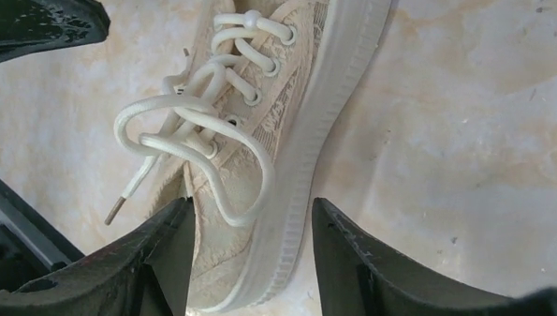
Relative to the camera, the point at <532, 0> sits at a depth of 0.17 m.
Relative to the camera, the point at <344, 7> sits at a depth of 0.18 m.
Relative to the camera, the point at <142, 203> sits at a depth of 0.34 m.
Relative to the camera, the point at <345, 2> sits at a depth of 0.18 m.
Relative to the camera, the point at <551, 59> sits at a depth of 0.17 m.
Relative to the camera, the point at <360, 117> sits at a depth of 0.22 m.
